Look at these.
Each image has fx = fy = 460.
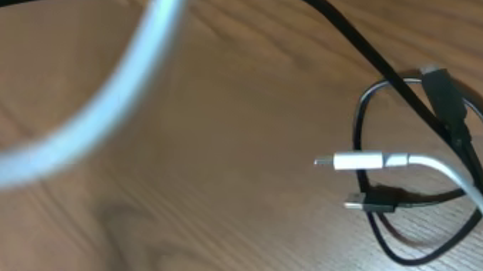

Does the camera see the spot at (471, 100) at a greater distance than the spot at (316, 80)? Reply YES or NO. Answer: NO.
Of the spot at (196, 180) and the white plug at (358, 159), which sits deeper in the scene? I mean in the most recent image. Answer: spot at (196, 180)
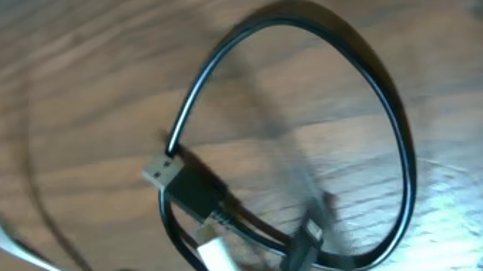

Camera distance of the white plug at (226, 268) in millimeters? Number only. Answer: 193
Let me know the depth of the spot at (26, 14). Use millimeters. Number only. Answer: 223
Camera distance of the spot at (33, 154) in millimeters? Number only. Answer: 247
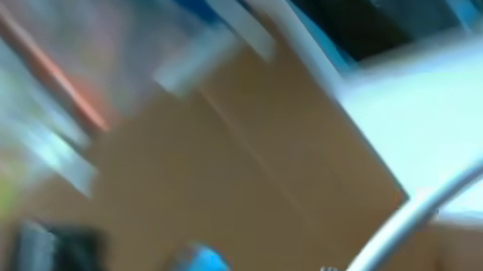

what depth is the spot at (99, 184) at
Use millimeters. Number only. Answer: 923
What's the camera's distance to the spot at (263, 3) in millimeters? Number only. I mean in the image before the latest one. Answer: 168
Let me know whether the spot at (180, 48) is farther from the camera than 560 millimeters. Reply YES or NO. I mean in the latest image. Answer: YES.
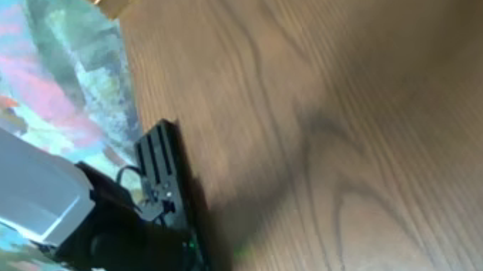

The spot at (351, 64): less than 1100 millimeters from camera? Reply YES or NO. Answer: YES.
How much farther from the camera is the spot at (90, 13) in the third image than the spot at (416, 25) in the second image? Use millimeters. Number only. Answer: 801
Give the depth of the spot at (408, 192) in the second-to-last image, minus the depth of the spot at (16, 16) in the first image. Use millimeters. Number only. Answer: 409
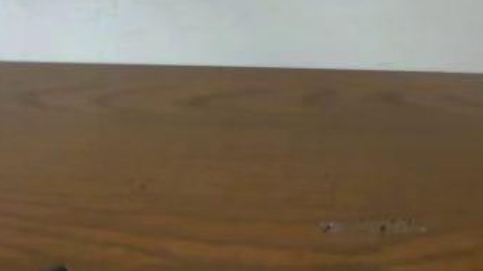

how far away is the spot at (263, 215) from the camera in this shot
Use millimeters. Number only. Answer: 368
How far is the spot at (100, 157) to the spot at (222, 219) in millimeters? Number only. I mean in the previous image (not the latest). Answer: 739
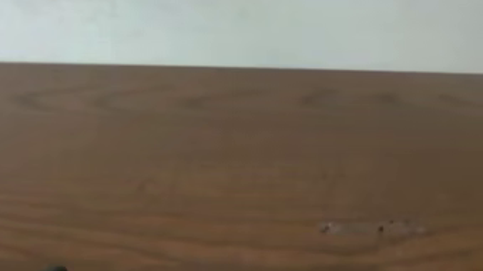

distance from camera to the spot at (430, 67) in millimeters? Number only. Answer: 588
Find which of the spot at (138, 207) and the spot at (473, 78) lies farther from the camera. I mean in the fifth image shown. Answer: spot at (473, 78)
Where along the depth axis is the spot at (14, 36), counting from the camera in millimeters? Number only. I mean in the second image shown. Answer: 230
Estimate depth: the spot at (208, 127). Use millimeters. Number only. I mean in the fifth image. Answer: 494
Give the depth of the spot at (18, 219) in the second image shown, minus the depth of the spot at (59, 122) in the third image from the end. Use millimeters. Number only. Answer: -808
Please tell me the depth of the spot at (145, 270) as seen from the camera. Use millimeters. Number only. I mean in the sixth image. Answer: 327
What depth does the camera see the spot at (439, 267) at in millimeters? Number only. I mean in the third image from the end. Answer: 349
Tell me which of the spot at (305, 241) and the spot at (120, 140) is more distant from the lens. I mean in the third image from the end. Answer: spot at (120, 140)
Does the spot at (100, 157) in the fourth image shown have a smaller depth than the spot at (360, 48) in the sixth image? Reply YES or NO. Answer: NO.
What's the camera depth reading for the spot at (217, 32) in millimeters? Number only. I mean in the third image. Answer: 999
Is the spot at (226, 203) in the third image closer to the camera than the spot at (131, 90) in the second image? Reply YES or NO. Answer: NO.
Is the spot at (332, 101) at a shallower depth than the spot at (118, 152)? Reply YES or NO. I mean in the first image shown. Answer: YES.
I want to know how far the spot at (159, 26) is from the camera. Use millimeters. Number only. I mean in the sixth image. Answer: 614
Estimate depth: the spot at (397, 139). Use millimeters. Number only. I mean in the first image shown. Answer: 297
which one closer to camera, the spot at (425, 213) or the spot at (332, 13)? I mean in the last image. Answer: spot at (425, 213)
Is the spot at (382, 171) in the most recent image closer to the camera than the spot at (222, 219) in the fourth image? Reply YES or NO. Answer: YES.
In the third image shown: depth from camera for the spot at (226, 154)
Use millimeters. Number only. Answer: 982
